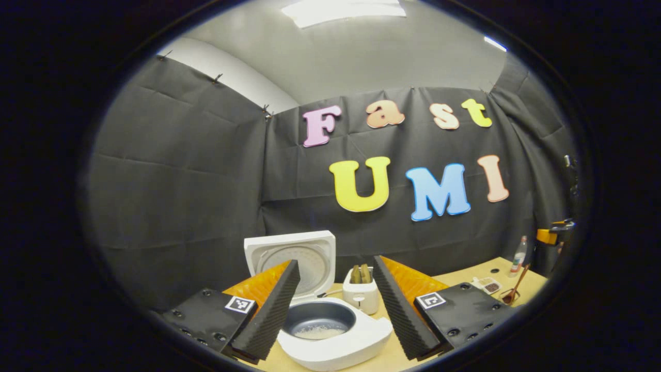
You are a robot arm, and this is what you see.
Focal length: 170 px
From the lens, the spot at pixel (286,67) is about 1894 millimeters away.
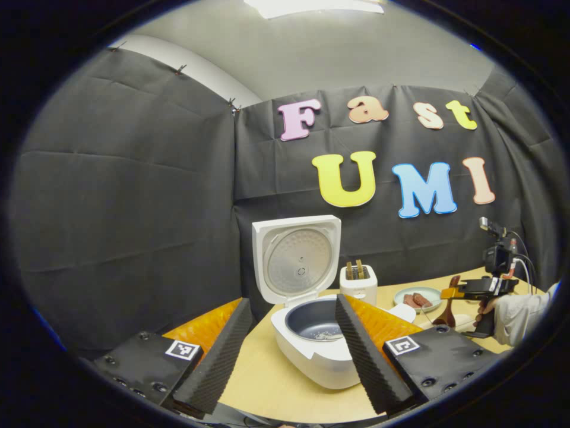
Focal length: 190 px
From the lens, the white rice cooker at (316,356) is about 227 millimeters away.
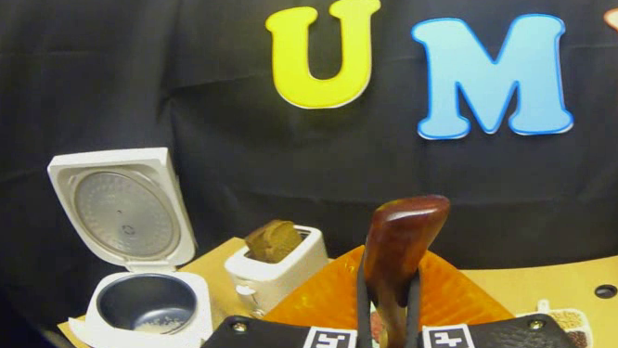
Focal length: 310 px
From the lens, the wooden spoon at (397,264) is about 100 millimeters away.
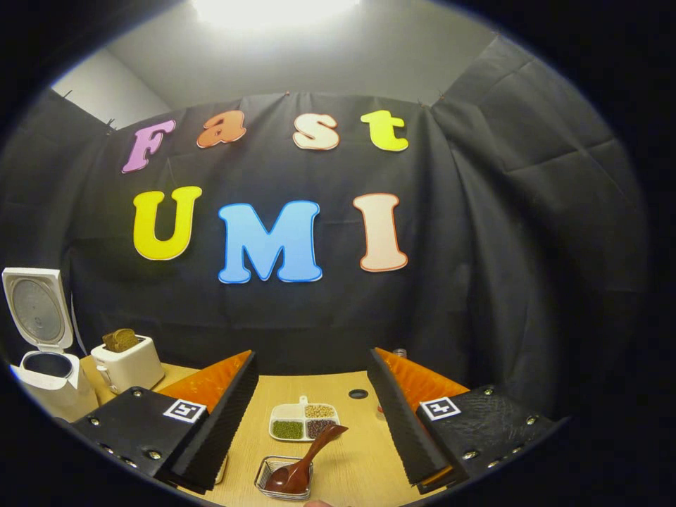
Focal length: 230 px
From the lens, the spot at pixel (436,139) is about 843 millimeters away.
